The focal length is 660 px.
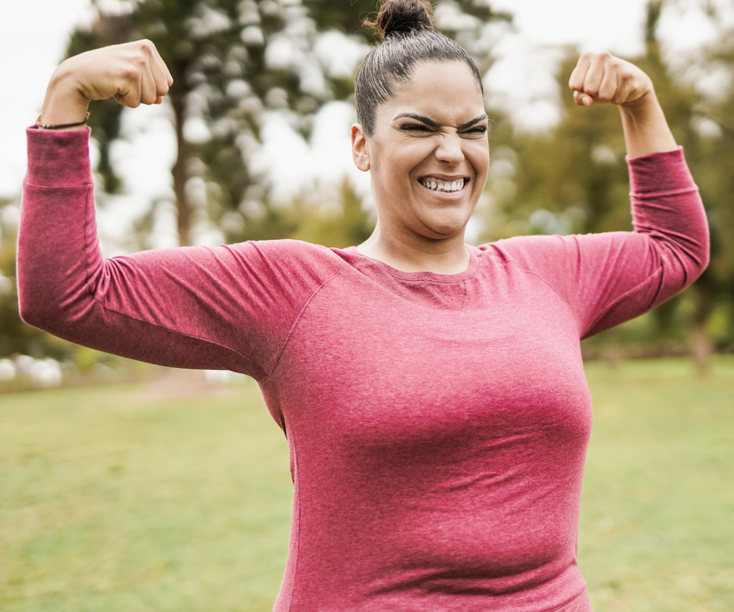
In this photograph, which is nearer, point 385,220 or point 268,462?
point 385,220

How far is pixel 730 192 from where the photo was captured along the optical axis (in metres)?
13.4

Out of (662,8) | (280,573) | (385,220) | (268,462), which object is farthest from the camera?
(662,8)

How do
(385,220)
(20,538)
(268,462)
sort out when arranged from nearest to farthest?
(385,220), (20,538), (268,462)

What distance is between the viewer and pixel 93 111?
1275 centimetres

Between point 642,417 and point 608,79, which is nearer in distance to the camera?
point 608,79

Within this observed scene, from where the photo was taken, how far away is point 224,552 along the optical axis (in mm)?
4883

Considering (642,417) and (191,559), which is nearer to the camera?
(191,559)

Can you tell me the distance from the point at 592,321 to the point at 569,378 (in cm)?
33

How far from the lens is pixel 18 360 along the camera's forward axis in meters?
17.2

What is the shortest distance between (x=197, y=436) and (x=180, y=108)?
28.0 ft

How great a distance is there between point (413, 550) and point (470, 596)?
0.14 m

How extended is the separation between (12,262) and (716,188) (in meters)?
21.5

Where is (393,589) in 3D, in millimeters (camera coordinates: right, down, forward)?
(48, 509, 1179)

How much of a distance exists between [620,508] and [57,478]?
5.68 meters

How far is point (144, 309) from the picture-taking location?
1.16 meters

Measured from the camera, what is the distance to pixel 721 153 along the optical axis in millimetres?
13266

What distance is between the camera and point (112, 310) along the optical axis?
1123mm

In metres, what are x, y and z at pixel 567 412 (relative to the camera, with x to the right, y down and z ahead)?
(0.40, 0.21, 1.29)

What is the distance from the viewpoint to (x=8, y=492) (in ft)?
21.2

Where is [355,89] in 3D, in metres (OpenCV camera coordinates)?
(-0.03, -0.53, 1.59)

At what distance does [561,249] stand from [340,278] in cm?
59

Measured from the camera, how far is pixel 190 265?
1.20m
